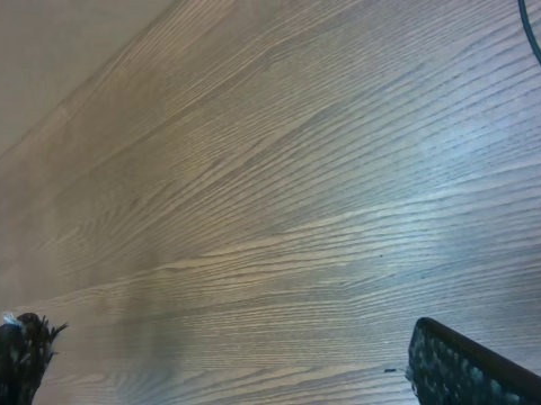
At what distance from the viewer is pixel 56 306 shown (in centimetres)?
73.3

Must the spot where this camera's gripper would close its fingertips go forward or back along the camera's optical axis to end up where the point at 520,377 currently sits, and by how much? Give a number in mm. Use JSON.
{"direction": "back", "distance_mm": 25}

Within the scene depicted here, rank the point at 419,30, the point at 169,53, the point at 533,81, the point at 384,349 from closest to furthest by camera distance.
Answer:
the point at 533,81 → the point at 419,30 → the point at 384,349 → the point at 169,53

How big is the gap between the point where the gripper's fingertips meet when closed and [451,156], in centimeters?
33.3

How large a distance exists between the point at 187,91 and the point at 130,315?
1.272 feet

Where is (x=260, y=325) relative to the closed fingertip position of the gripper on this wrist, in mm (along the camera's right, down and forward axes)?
(-4, 125, 381)

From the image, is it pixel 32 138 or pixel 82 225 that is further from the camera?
pixel 32 138

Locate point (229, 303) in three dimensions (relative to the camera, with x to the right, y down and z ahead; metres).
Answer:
(-0.057, 0.139, 0.501)

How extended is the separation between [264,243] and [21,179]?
2.191ft

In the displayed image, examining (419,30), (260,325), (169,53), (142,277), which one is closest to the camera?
(419,30)

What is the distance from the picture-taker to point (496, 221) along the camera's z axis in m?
0.348

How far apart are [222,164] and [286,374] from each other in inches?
11.12

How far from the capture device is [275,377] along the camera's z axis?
0.467 meters

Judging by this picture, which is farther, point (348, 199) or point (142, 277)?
point (142, 277)

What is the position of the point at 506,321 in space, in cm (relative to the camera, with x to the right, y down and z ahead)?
(20.9, 10.6, 34.6)

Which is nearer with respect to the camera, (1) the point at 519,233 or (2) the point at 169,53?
(1) the point at 519,233

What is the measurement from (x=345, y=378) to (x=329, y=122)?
29.1 centimetres

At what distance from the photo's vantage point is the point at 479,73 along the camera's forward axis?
0.350 meters

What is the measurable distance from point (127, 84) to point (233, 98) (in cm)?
22.8

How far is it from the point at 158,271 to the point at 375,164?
369mm

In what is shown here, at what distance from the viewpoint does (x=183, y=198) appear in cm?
53.9

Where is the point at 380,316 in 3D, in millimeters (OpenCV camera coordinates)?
(116, 121, 401)

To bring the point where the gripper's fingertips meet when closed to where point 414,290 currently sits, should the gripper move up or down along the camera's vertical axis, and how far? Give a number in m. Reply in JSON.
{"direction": "down", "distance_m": 0.055}

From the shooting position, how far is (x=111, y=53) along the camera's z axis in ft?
1.991

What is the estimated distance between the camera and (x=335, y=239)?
0.423 metres

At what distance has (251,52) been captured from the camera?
47.0 centimetres

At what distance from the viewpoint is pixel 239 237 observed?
0.489m
